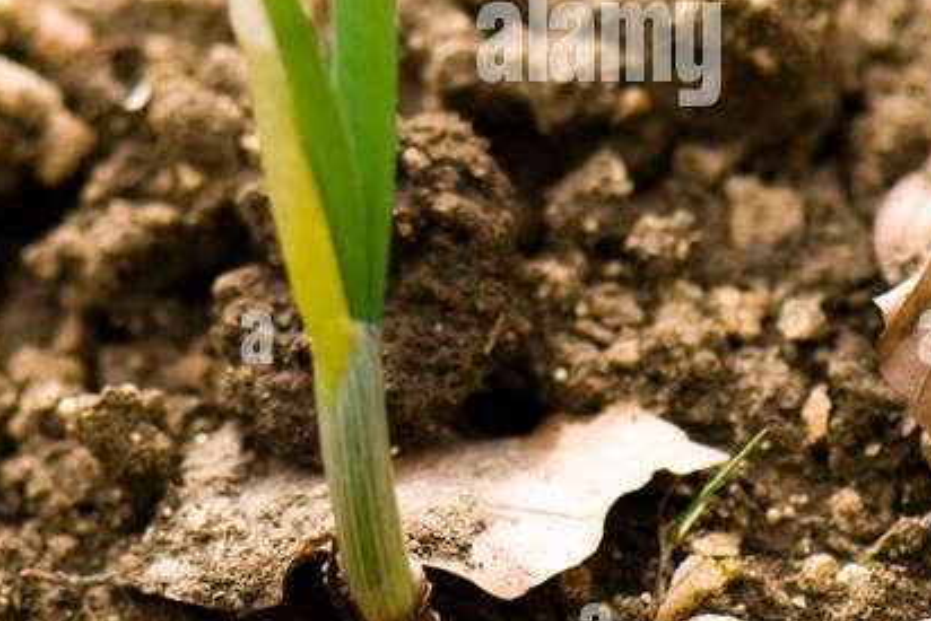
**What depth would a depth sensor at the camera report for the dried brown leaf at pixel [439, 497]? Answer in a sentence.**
The depth is 0.309 metres.

